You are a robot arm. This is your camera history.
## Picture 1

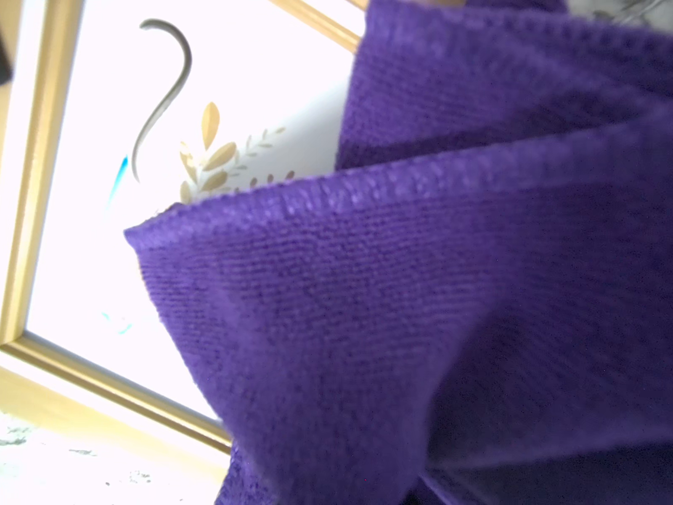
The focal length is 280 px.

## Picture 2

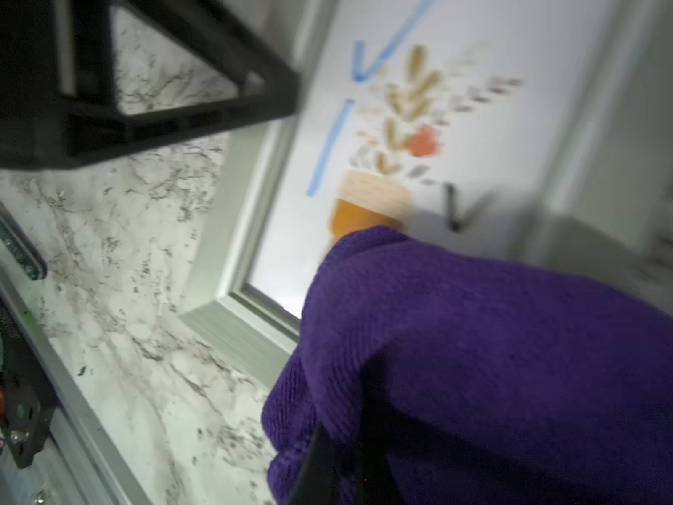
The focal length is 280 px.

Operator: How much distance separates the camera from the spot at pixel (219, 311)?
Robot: It's about 14.7 centimetres away.
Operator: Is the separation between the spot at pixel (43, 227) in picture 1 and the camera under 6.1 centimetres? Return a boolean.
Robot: False
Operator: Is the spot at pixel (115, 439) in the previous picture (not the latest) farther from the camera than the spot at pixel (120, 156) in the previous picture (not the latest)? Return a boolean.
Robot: True
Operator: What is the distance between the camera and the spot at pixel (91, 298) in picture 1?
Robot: 12.6 centimetres from the camera.
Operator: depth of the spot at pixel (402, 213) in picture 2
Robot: 10.5 centimetres or so.
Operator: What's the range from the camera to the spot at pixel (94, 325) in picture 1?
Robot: Somewhere near 13.1 centimetres.
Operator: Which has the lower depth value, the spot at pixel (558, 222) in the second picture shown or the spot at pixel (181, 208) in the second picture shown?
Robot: The spot at pixel (558, 222) in the second picture shown is the nearer one.
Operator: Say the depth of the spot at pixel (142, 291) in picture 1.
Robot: Approximately 12.2 centimetres.
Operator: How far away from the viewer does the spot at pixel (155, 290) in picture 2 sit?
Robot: Its depth is about 17.2 centimetres.
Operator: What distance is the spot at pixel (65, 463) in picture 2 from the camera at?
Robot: It's roughly 21.8 centimetres from the lens.
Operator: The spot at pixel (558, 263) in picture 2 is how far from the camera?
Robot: That's 8.3 centimetres.
